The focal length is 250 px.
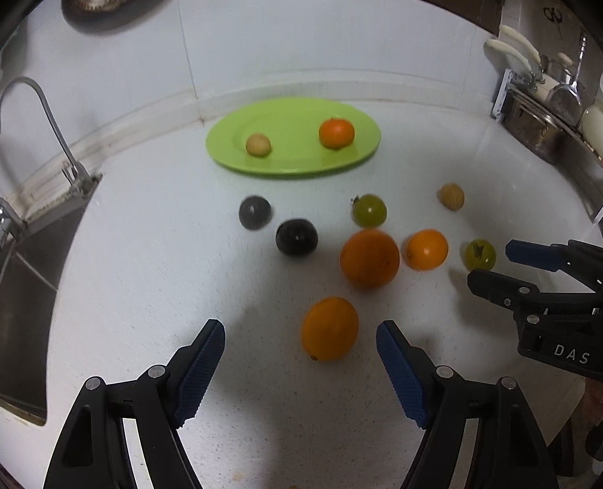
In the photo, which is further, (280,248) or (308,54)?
(308,54)

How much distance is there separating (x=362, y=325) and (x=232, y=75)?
15.97 inches

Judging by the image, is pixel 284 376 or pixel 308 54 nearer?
pixel 284 376

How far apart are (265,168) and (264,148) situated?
0.129ft

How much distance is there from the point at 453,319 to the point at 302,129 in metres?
0.282

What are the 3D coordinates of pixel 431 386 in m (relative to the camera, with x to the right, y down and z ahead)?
(0.043, 0.046, 0.062)

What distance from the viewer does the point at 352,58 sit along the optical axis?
33.6 cm

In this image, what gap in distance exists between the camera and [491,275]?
11.2 cm

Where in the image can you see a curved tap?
[45,109]

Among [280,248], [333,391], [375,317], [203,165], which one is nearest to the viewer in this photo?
[333,391]

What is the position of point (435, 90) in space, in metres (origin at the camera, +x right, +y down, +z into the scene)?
(0.288, -0.340, 0.391)

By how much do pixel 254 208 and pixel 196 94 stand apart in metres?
0.301

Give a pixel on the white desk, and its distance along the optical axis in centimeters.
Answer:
(184,307), 15.7 centimeters

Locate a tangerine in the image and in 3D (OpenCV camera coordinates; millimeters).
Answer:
[336, 133], at (38, -121, 244)

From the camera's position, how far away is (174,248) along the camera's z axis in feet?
0.625

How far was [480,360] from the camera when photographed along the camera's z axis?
0.124 metres

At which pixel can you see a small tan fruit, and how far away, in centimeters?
(258, 145), 24.4 centimeters

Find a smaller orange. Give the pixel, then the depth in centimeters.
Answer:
(428,249), 15.5 centimeters

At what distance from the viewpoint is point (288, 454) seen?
0.326 feet

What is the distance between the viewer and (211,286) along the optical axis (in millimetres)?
168

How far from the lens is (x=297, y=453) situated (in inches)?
3.93

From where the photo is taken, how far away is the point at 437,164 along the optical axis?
0.871ft
